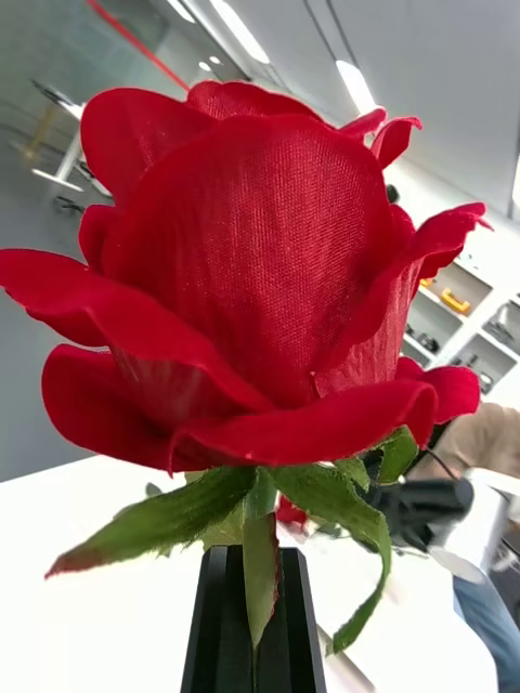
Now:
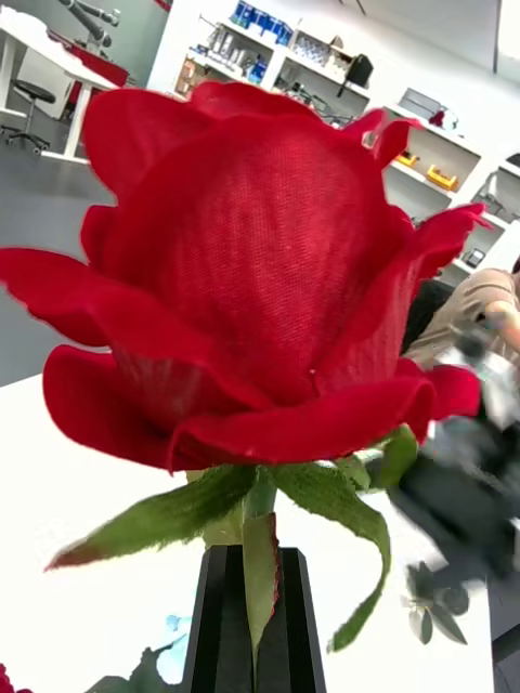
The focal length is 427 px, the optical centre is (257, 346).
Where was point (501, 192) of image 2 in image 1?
[511, 323]
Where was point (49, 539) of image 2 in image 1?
[40, 676]
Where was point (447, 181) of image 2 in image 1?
[460, 305]
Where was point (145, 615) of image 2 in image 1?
out of view
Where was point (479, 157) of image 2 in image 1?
[491, 288]
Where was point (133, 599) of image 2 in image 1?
out of view
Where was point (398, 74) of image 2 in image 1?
[421, 205]
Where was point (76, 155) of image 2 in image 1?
hidden
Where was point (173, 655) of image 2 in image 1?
out of view
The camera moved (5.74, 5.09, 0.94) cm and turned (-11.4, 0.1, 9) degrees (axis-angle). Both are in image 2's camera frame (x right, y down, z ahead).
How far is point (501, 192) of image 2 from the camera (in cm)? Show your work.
Match in image 1: (511, 323)
Lens distortion: small
Corrected for the turn = (511, 323) rotated by (11.4, -0.1, -9) degrees = (507, 194)
Parallax in x = 507 - 501 = 6 px, too small to triangulate
Depth ≈ 487.2 cm
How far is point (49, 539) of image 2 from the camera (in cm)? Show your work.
Match in image 1: (40, 676)
Lens distortion: too large to triangulate
Depth ≈ 43.4 cm
